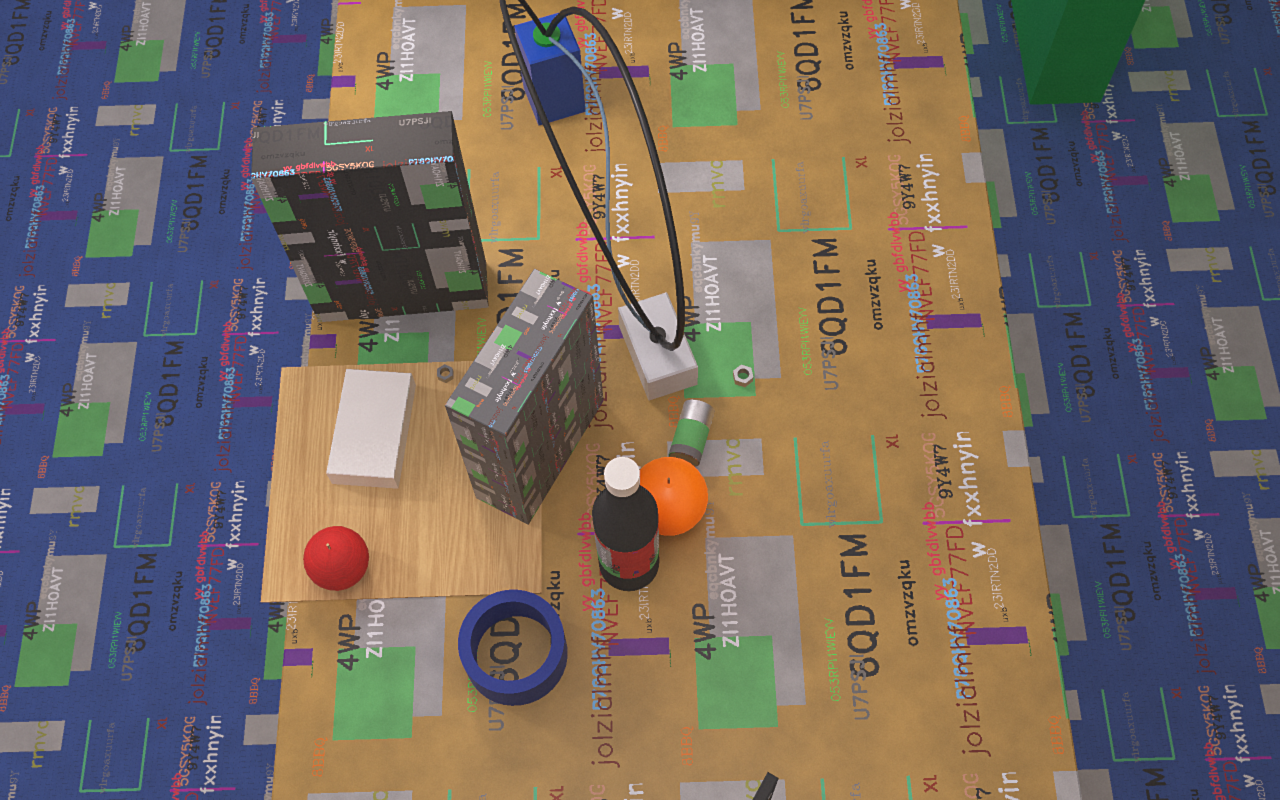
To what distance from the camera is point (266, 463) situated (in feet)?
7.927

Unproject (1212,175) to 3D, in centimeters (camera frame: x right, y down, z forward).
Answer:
(105.7, -41.4, 262.7)

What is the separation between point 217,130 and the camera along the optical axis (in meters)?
2.716

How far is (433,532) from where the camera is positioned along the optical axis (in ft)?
4.686

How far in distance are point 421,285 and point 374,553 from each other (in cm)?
28.3

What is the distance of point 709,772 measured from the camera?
132.3 centimetres

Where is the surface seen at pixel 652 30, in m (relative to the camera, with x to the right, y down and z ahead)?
(0.015, -0.441, 1.698)

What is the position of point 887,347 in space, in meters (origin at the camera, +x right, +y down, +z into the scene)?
(0.263, -0.056, 1.510)

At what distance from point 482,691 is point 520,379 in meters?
0.308

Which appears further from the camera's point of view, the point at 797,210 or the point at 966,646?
the point at 797,210

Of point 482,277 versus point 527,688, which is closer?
point 527,688

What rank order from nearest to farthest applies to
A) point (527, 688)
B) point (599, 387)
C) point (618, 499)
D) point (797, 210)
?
point (618, 499)
point (527, 688)
point (599, 387)
point (797, 210)

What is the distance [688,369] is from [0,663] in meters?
1.424

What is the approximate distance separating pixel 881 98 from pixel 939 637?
2.102ft

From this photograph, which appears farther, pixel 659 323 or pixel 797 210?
pixel 797 210

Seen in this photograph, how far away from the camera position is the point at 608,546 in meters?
1.294

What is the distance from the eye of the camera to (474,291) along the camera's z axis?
1506 mm

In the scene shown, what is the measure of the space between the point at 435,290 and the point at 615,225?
0.724 feet

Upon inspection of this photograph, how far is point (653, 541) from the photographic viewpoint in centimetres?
131.0

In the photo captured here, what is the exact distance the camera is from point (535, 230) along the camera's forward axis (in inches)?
62.25

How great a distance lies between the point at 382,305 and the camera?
151.5 cm

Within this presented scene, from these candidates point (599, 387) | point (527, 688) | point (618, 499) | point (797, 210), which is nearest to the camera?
point (618, 499)

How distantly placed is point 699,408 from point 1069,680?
1083mm
